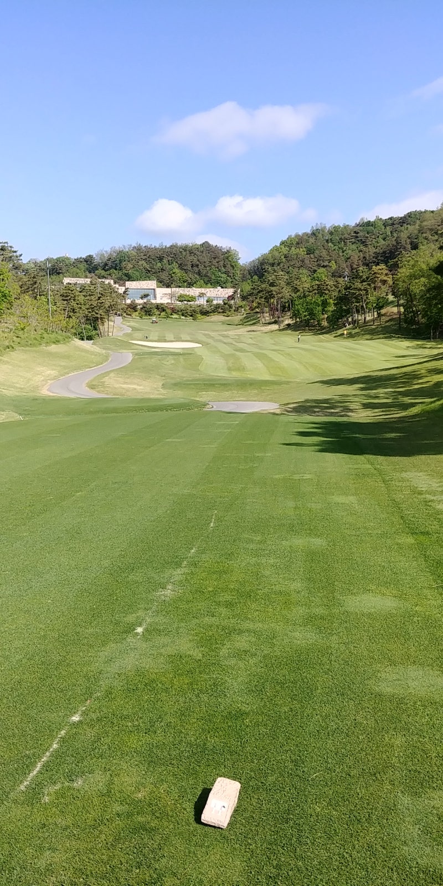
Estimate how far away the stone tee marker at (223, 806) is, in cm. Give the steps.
Opposite edges: (230, 779), (212, 826)
Physical size across the view ≈ 28.8 cm
Apparent size = √((230 - 212)² + (826 - 779)²) = 50 px
Focal length ≈ 570 px
Depth = focal length · physical size / apparent size = 570 · 28.8 / 50 = 328.3 cm
